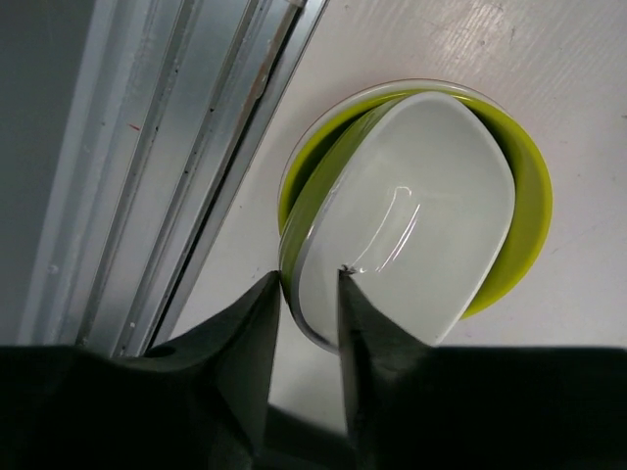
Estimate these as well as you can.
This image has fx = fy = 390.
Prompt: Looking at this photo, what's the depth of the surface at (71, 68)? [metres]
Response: 0.206

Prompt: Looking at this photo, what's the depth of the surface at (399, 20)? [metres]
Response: 0.187

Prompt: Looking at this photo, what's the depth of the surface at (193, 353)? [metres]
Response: 0.073

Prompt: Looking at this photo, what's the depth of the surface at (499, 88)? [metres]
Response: 0.198

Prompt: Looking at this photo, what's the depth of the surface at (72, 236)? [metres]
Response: 0.251

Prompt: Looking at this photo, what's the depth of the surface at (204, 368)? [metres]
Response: 0.060

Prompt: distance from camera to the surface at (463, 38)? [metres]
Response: 0.189

